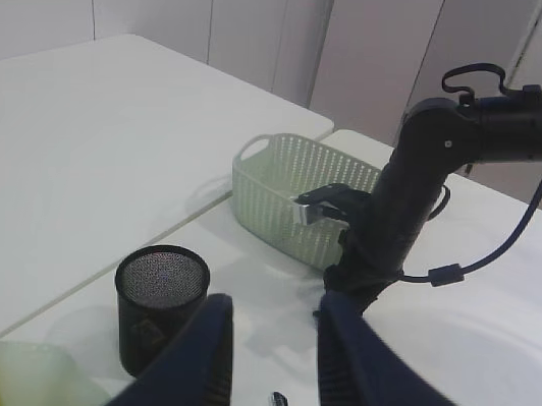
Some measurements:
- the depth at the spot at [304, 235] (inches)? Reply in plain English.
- Seen from the camera, the spot at [304, 235] lies at a depth of 24.5 in.
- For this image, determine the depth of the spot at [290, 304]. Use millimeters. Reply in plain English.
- In camera coordinates, the spot at [290, 304] has a depth of 591 mm.
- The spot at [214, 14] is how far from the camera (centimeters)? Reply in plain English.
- The distance between the lens and the spot at [214, 14] is 148.8 cm.
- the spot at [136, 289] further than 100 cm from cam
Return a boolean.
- False
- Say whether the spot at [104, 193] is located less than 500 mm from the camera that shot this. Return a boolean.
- False
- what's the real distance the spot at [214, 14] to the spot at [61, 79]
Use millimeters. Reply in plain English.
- Measured in 3D, the distance from the spot at [214, 14] to the spot at [61, 79] is 648 mm.
